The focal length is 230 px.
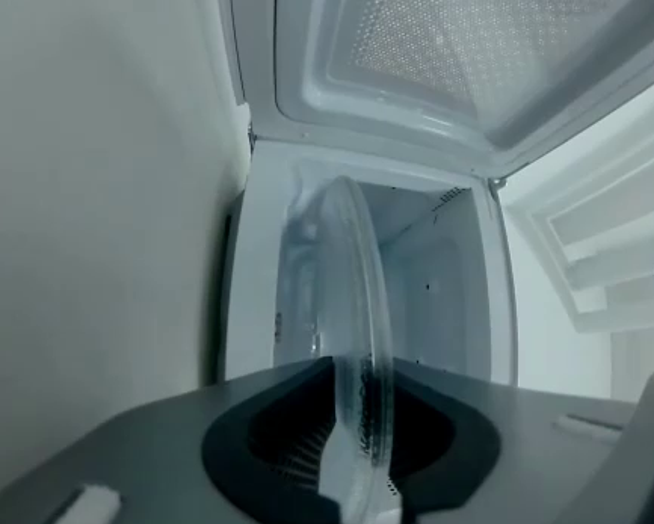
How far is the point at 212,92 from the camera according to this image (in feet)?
0.342

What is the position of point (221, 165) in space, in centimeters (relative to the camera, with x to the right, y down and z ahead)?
(-7.4, -6.6, 14.4)

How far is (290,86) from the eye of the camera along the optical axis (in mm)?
111

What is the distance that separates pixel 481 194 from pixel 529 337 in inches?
29.02

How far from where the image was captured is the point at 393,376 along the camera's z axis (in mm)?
85

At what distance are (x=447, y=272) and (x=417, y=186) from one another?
10.6 centimetres

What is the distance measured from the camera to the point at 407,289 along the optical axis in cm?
34.1

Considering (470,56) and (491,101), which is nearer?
(470,56)

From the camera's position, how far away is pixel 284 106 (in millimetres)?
125

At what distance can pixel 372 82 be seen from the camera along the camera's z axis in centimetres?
11.1

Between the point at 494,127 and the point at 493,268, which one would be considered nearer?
the point at 494,127

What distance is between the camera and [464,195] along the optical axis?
196mm

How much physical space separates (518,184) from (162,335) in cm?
86.8

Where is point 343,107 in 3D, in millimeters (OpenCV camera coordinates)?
(9, -97, 126)

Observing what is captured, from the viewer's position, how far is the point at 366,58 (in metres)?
0.096

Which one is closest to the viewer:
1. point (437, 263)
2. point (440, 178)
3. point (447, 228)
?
point (440, 178)

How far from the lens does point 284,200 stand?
157mm

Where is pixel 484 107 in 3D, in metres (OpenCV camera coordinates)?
(0.104, -0.104, 0.113)

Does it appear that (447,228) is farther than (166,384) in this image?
Yes

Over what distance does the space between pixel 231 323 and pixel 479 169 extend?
0.231 metres

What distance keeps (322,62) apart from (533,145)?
0.166m

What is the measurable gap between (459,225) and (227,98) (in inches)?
8.89

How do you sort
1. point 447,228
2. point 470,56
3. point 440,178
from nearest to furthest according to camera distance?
point 470,56
point 440,178
point 447,228
